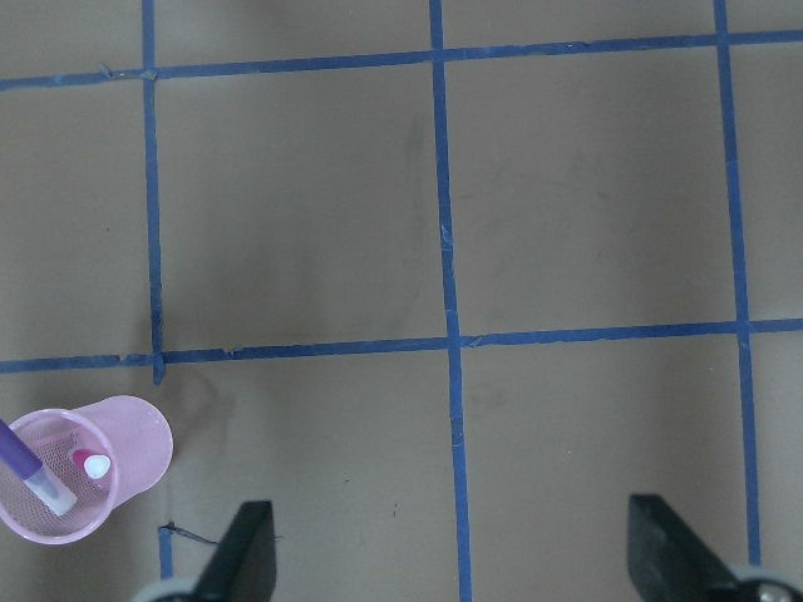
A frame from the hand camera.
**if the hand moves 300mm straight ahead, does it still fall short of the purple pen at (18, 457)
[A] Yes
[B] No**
B

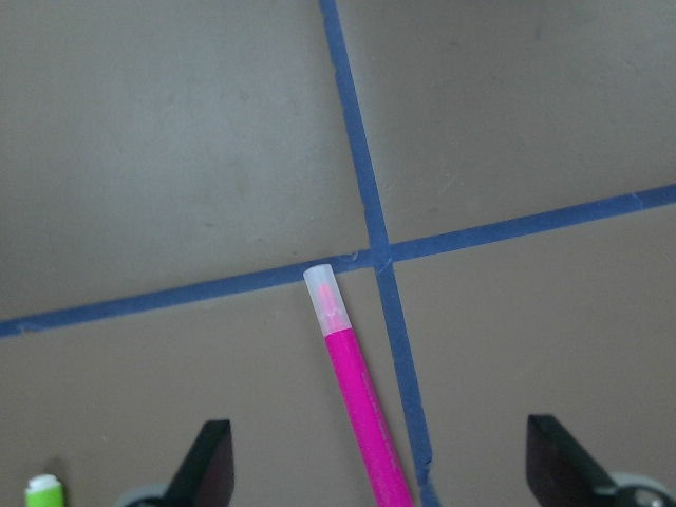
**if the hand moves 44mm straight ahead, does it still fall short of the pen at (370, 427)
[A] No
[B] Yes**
B

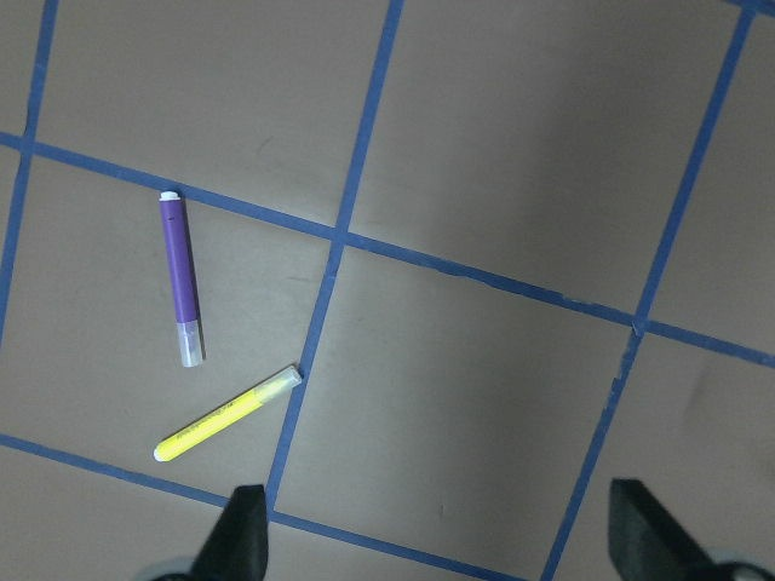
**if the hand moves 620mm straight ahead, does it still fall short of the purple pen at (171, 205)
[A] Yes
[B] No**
B

